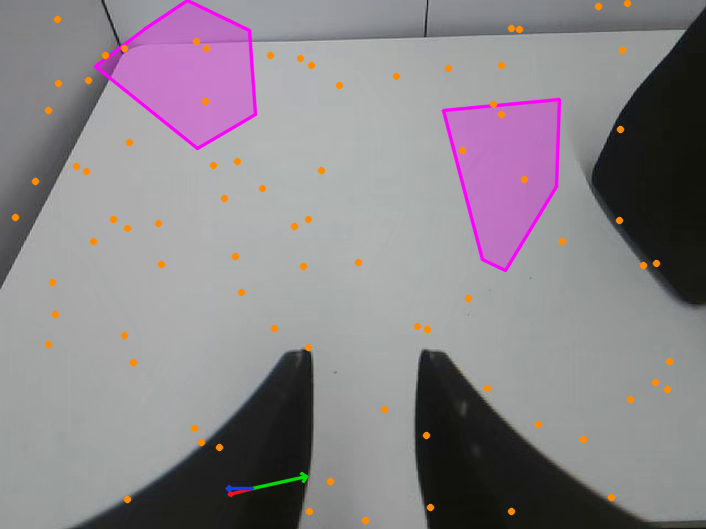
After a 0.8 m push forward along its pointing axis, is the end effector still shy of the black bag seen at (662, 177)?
Nope

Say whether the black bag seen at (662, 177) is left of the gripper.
Nope

